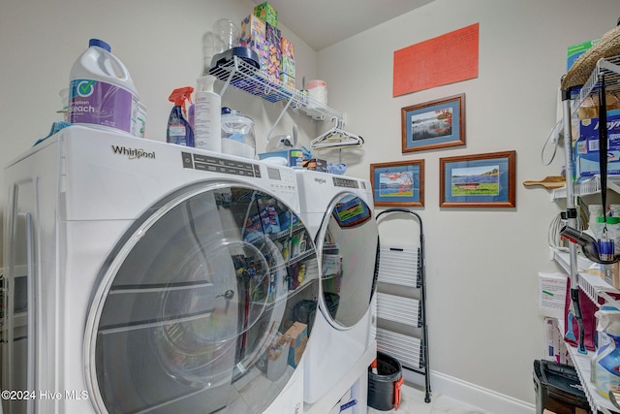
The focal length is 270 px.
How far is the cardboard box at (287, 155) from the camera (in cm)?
132.4
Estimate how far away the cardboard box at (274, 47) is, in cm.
166.5
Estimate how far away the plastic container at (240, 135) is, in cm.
114.1
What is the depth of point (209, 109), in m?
0.906
